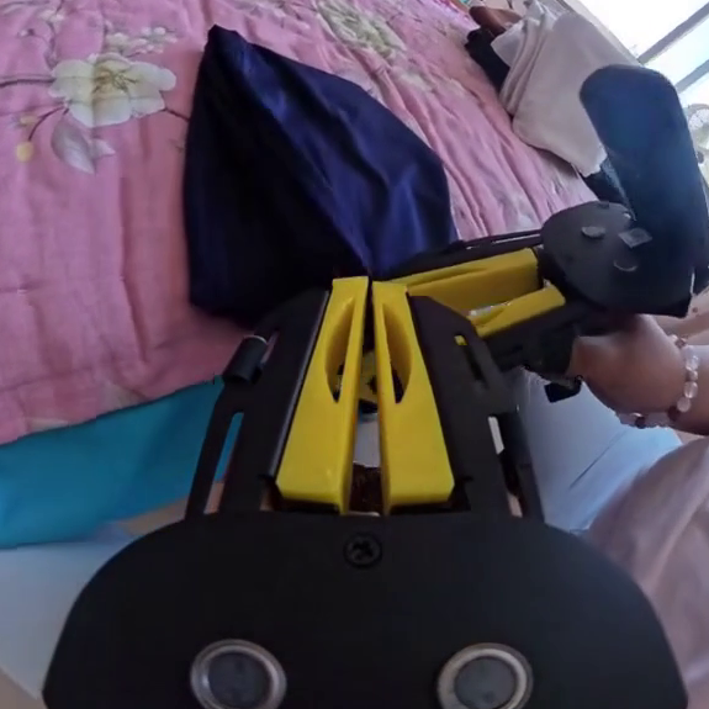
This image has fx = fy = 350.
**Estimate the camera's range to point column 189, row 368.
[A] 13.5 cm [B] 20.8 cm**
[B] 20.8 cm

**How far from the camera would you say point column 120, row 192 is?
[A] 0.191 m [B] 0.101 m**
[A] 0.191 m

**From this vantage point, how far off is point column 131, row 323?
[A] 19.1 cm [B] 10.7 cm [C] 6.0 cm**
[A] 19.1 cm

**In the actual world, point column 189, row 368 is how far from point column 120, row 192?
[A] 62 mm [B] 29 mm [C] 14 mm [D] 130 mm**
[D] 130 mm

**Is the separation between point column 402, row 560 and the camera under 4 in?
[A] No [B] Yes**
[B] Yes

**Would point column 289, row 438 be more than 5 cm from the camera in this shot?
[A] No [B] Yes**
[B] Yes

